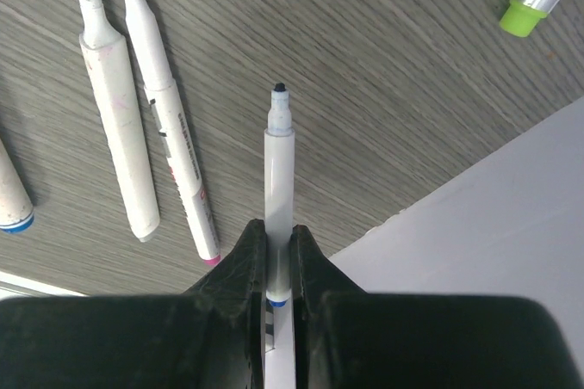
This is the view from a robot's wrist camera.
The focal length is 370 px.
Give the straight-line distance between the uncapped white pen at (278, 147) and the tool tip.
Approximately 51 mm.
